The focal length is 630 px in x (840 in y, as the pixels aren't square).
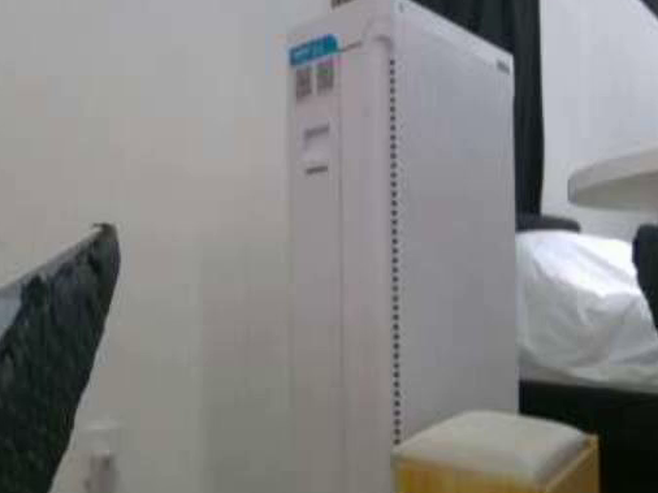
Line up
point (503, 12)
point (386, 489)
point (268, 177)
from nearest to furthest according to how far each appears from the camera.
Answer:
point (386, 489) → point (268, 177) → point (503, 12)

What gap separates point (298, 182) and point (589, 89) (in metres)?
3.12

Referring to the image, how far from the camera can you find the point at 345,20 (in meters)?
1.27

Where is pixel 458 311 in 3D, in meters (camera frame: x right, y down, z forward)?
(0.281, 0.107, 1.379)

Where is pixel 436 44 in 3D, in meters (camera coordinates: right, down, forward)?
(0.225, -0.318, 1.334)

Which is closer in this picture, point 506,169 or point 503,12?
point 506,169

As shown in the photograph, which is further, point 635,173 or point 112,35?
point 112,35

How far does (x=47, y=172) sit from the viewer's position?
135.8 cm

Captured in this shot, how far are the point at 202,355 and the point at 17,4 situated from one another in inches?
29.60

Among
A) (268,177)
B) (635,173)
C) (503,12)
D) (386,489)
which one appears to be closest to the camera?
(635,173)

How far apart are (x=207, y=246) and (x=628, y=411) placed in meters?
1.43

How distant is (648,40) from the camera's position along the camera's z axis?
4969 millimetres

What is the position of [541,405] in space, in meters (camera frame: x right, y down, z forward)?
(0.775, 0.435, 2.303)

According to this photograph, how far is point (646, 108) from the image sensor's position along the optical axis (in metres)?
4.88

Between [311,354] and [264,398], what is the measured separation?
20.69 inches

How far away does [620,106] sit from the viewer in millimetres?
4404

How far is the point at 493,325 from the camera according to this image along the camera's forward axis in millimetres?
1501

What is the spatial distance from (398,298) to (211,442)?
0.71 meters

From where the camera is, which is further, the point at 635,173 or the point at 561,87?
the point at 561,87

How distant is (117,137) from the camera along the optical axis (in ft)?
4.89

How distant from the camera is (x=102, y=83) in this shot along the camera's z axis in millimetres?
1465

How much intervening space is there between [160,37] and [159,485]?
2.741 feet

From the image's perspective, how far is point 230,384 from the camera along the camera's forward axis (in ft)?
5.67
